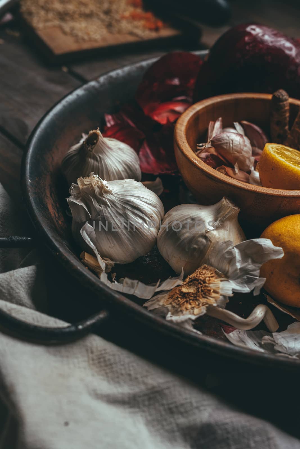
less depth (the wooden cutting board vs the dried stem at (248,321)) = the dried stem
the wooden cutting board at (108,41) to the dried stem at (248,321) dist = 411 mm
